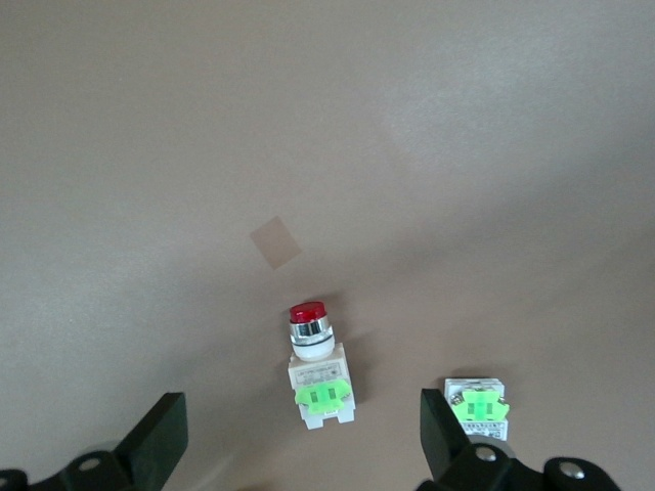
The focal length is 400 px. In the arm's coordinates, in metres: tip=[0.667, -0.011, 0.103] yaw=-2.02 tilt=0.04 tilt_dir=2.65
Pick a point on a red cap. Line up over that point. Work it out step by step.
Red cap: at (305, 312)
Going straight down, the gripper lands at: (314, 331)
Offset right in the image ≈ -0.005 m
Offset up in the image ≈ 0.011 m
Image right, in the arm's axes = (cos(yaw), sin(yaw)) = (cos(-2.02), sin(-2.02)) = (-0.434, -0.901)
Image up, in the arm's axes = (-sin(yaw), cos(yaw)) = (0.901, -0.434)
Move = offset right * image right + offset up * image up = -0.005 * (-0.434, -0.901) + 0.011 * (0.901, -0.434) = (0.012, 0.000) m
Goal = tip + move = (0.667, -0.011) + (0.012, 0.000) = (0.679, -0.011) m
Length of the move = sqrt(0.012^2 + 0.000^2) = 0.012 m
Lined up before moving (within 0.02 m)? 0.012 < 0.02, so yes
